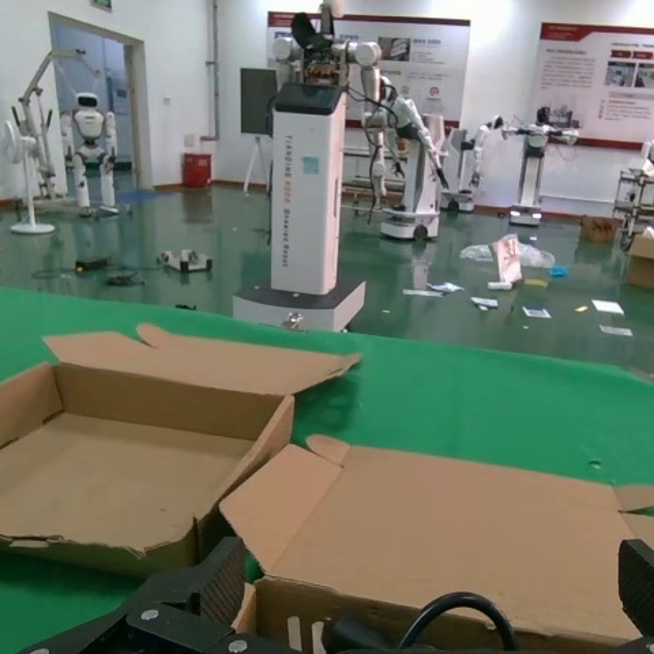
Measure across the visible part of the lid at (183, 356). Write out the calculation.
Real size ≈ 30.3 cm
Endpoints: (48, 337), (330, 377)
Size in the image = sqrt((330 - 48)^2 + (377 - 337)^2) = 285 px
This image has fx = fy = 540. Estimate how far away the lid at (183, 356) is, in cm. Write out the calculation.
Distance from the camera = focal length * real size / size in the image = 540 * 30.3 / 285 = 57.4 cm
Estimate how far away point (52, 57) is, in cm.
504.7
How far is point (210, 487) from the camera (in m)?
0.438
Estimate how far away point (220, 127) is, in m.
6.949
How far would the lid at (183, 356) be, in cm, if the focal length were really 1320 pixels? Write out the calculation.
Distance from the camera = focal length * real size / size in the image = 1320 * 30.3 / 285 = 140.3 cm
